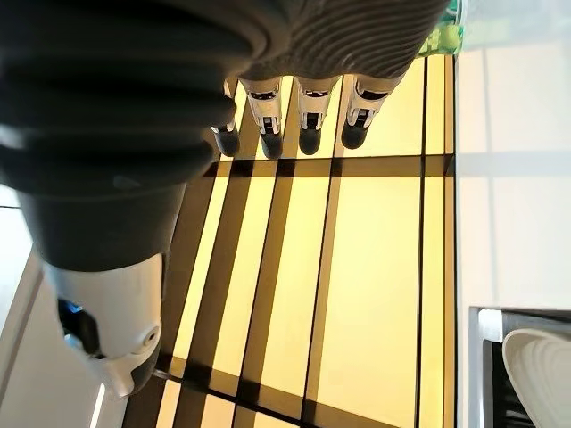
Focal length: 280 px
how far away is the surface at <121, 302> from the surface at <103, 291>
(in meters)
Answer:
0.005
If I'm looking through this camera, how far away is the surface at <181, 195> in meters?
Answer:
0.067
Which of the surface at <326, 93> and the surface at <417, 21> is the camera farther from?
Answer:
surface at <326, 93>
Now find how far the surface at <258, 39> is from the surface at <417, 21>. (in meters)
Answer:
0.038
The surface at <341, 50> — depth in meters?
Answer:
0.071
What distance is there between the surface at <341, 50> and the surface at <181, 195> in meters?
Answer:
0.054
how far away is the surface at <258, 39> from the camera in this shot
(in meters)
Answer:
0.054
